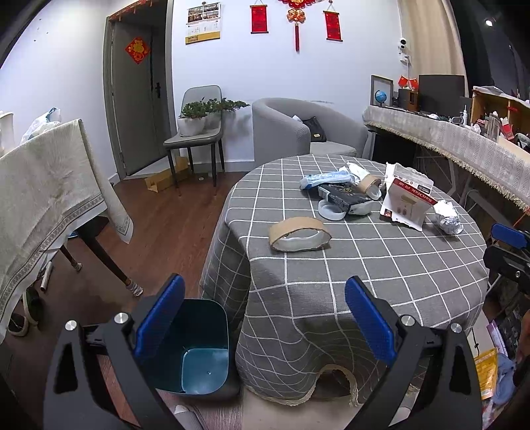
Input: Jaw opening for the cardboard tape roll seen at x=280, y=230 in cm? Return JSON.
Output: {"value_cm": 3.6}
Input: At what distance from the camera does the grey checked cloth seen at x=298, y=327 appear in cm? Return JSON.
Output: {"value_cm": 16.6}
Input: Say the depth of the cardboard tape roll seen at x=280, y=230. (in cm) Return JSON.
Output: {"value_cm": 20.0}
